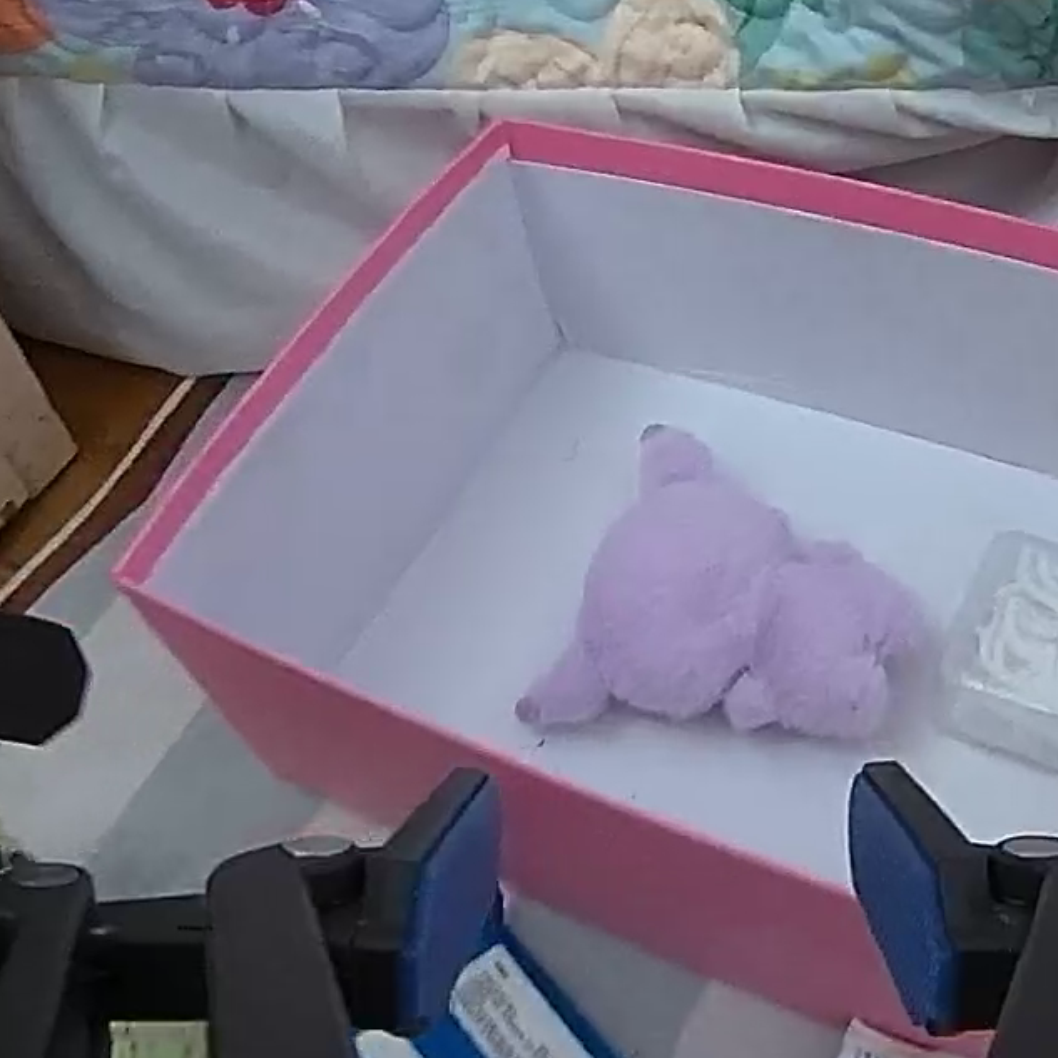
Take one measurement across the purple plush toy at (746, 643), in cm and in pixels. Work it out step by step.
Physical size ~ 9.9 cm
Opposite edges: (589, 570), (887, 709)
Apparent size = sqrt((887 - 589)**2 + (709 - 570)**2) = 329 px
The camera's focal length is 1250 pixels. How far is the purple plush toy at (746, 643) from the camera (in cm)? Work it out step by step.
Distance = focal length * physical size / apparent size = 1250 * 9.9 / 329 = 37.6 cm
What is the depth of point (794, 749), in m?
0.365
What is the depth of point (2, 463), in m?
0.459
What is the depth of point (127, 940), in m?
0.082
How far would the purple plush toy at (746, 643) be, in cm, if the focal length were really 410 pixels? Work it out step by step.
Distance = focal length * physical size / apparent size = 410 * 9.9 / 329 = 12.3 cm
